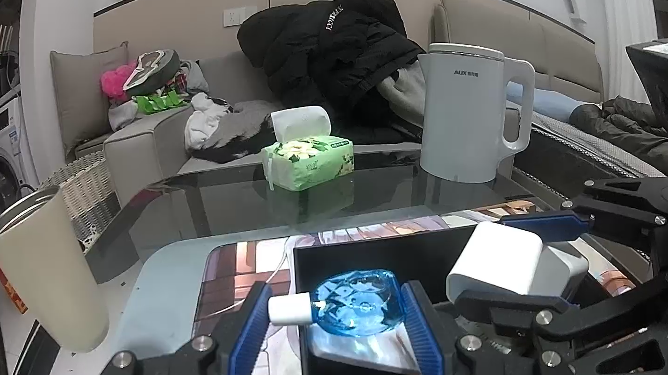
Q: Which has the narrower real-world width, the green tissue pack @ [296, 164] or the white kettle @ [465, 145]?
A: The green tissue pack.
Q: The black jacket @ [319, 53] is fixed. To meet it, should the white kettle @ [465, 145] go farther from the camera or closer to the camera? Reply with one of those two words.
A: Farther.
Q: To get the blue faceted bottle @ [361, 301] over to the white kettle @ [465, 145], would it have to go right or left in the image?
A: Right.
Q: Using the green tissue pack @ [296, 164] as the anchor, say whether the white kettle @ [465, 145] is right or left of it in the image.
A: Right.
